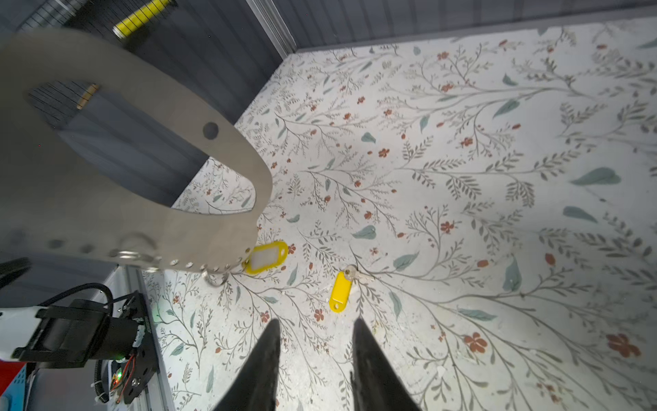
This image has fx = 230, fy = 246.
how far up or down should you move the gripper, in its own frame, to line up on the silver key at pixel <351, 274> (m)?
Move the gripper 0.121m down.

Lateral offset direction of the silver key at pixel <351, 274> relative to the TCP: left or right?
Easy: right.

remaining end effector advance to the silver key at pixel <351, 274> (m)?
Estimated 0.158m.

